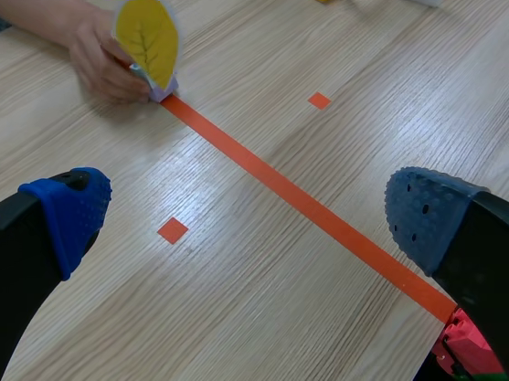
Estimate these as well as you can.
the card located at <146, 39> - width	6.8 cm
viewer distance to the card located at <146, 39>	31.6 cm
